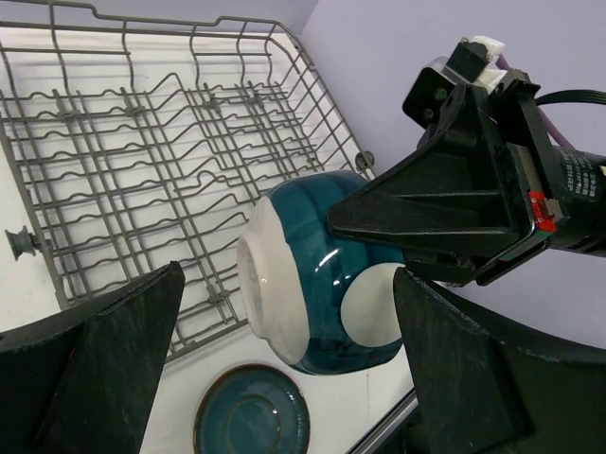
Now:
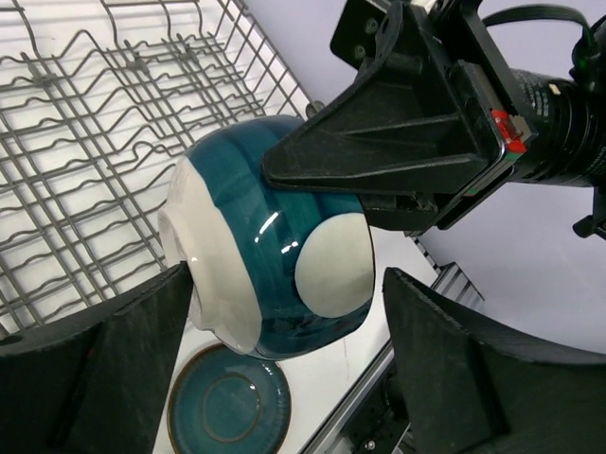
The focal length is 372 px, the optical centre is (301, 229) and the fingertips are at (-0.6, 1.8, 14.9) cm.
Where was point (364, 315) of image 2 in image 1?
[395, 351]
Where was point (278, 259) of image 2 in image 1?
[329, 291]
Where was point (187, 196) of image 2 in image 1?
[265, 230]
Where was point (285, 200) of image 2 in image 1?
[341, 245]
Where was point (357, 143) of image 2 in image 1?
[407, 205]
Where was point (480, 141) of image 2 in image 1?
[515, 216]
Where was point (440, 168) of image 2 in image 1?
[475, 236]
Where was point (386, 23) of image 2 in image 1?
[450, 100]
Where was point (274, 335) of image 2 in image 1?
[318, 352]
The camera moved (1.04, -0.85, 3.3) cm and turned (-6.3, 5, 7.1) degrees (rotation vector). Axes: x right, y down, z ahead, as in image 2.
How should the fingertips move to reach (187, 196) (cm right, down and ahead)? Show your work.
Same point in image 1: (265, 230)
Lens distortion: small
With the camera's turn undone = (265, 230) rotated by (6.3, -5, -7.1) degrees = (229, 195)
Disparity in x = 229 - 187 = 42 px
Pixels from centre = 229 - 301 = -72 px
Depth = (focal length * move right - pixels from centre * move ahead) / disparity = (372 * 1.04 - (-72) * 3.3) / 42 = (386.88 - (-237.6)) / 42 = 624.48 / 42 = 14.9 cm
Right of the camera = (x - centre x) * depth / focal length = (187 - 301) * 14.9 / 372 = -4.6 cm
Down from the camera = (y - centre y) * depth / focal length = (196 - 229) * 14.9 / 372 = -1.3 cm
Offset = (right, down, depth) - fingertips = (-4.6, -1.3, 14.9) - (-0.6, 1.8, 14.9) = (-4.0, -3.1, 0.0) cm
Between the fingers? no
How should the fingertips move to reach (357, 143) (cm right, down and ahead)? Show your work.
Same point in image 1: (407, 205)
Lens distortion: small
With the camera's turn undone = (407, 205) rotated by (6.3, -5, -7.1) degrees = (368, 154)
Disparity in x = 368 - 357 = 11 px
Pixels from centre = 368 - 301 = 67 px
Depth = (focal length * move right - pixels from centre * move ahead) / disparity = (372 * 1.04 - 67 * 3.3) / 11 = (386.88 - 221.1) / 11 = 165.78 / 11 = 15.1 cm
Right of the camera = (x - centre x) * depth / focal length = (357 - 301) * 15.1 / 372 = 2.3 cm
Down from the camera = (y - centre y) * depth / focal length = (143 - 229) * 15.1 / 372 = -3.5 cm
Offset = (right, down, depth) - fingertips = (2.3, -3.5, 15.1) - (-0.6, 1.8, 14.9) = (2.9, -5.3, 0.2) cm
Between the fingers? no
